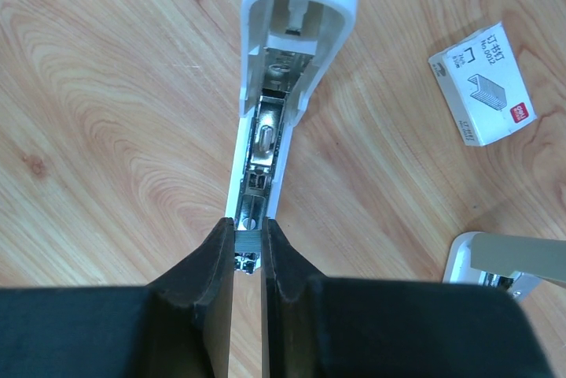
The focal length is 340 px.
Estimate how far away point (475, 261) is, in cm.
18.5
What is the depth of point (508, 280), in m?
0.17
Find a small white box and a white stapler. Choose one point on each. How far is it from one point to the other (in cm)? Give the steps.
Small white box: at (475, 67), depth ≈ 16.8 cm
White stapler: at (296, 31), depth ≈ 8.3 cm
Difference across the image ≈ 10.5 cm
Depth difference = 16.8 - 8.3 = 8.5 cm
Distance = sqrt(difference across the image^2 + depth difference^2) = sqrt(10.5^2 + 8.5^2) = 13.5 cm
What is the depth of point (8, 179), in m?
0.21
